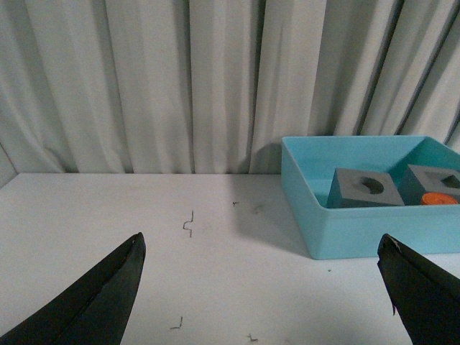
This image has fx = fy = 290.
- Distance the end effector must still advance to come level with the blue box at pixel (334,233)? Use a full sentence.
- The remaining forward travel before the fingers are even with the blue box at pixel (334,233) is 227 mm.
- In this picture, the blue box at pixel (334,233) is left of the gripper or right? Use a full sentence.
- In this image, the blue box at pixel (334,233) sits on the gripper's right.
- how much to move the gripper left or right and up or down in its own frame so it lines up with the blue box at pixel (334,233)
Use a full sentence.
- In the gripper frame, pointing the fingers straight at the blue box at pixel (334,233) calls for a shift of 137 mm to the right and 197 mm down.
